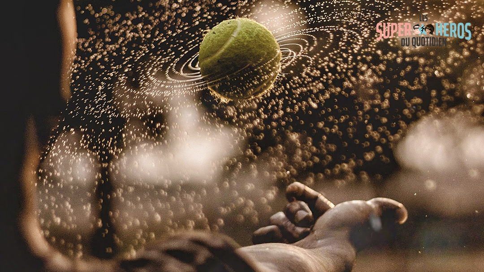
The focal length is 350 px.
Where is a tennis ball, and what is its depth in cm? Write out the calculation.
Pixel: (239, 59)
Endpoints: (201, 74), (278, 44)
Apparent size = √((278 - 201)² + (74 - 44)²) = 83 px
Real size ≈ 6.6 cm
Depth = focal length · real size / apparent size = 350 · 6.6 / 83 = 27.8 cm
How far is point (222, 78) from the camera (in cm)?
28.5
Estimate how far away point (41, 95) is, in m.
0.249
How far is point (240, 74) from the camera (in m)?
0.282
